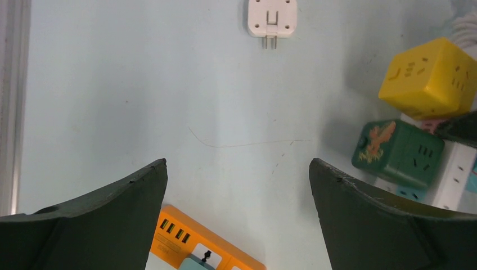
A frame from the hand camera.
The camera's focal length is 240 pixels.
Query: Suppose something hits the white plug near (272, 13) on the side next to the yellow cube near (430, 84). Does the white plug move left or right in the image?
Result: left
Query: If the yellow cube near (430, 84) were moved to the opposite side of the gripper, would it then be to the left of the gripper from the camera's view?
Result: yes
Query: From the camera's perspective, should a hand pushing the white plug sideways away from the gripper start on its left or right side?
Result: left
